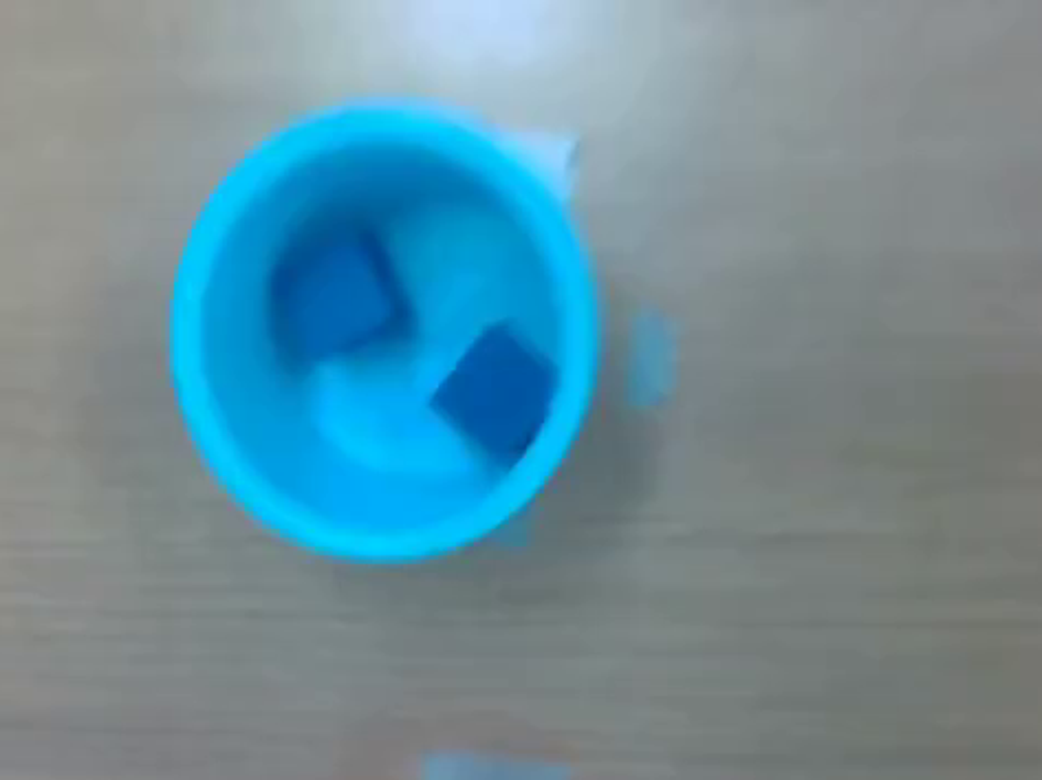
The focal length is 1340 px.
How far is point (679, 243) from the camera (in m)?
0.36
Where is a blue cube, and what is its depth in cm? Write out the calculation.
Position in the image: (498, 391)
Edges: (468, 435), (534, 350)
Apparent size = √((534 - 468)² + (435 - 350)²) = 108 px
Physical size ≈ 2.8 cm
Distance from the camera = focal length · physical size / apparent size = 1340 · 2.8 / 108 = 34.7 cm
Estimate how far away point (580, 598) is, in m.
0.38
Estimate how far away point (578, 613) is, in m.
0.39
